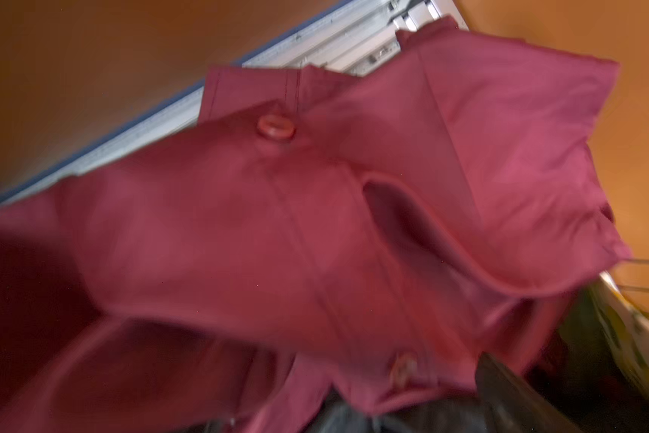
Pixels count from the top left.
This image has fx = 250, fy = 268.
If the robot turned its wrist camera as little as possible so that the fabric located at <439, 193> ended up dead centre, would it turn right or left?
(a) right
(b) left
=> a
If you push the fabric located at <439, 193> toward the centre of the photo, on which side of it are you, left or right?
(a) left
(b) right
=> b
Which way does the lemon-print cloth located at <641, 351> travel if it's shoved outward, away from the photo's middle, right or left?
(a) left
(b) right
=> b
